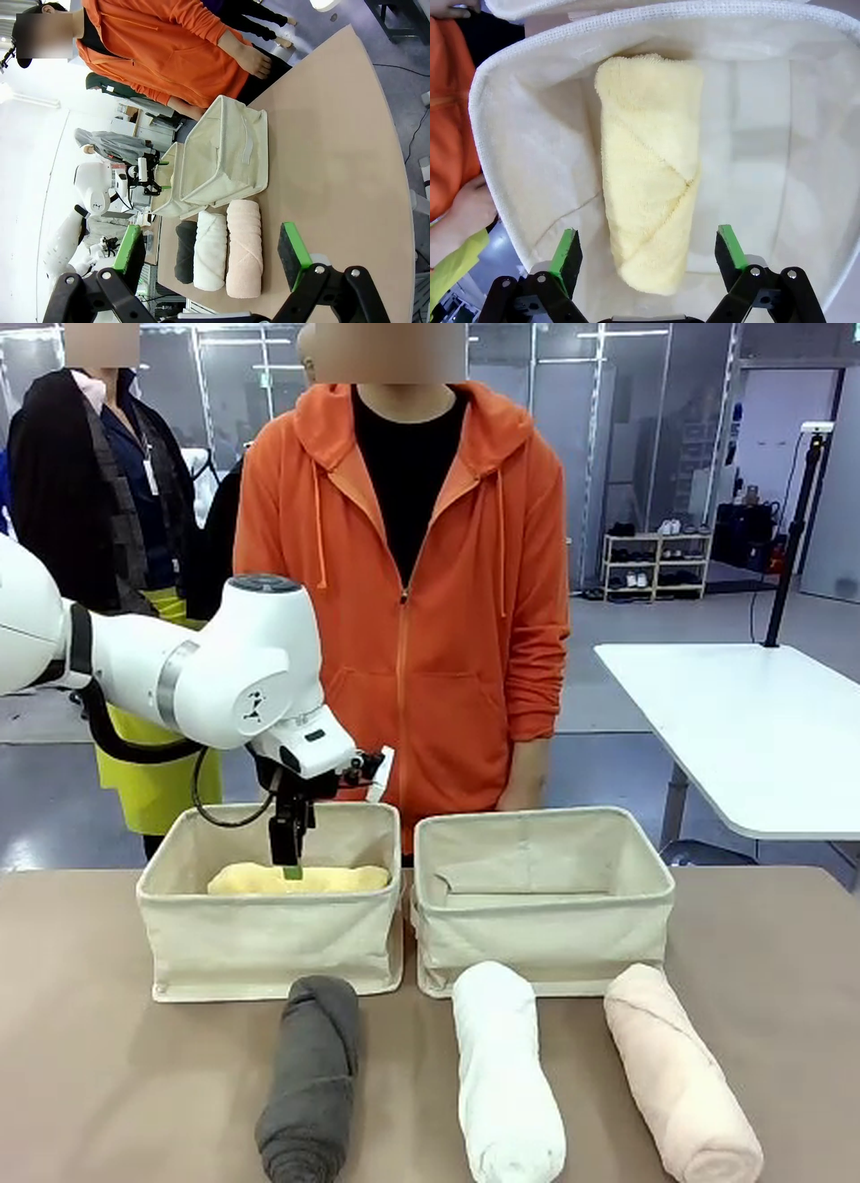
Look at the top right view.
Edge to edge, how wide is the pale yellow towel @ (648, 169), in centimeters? Roughly 8.1 cm.
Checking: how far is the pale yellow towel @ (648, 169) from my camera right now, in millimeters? Roughly 173 mm.
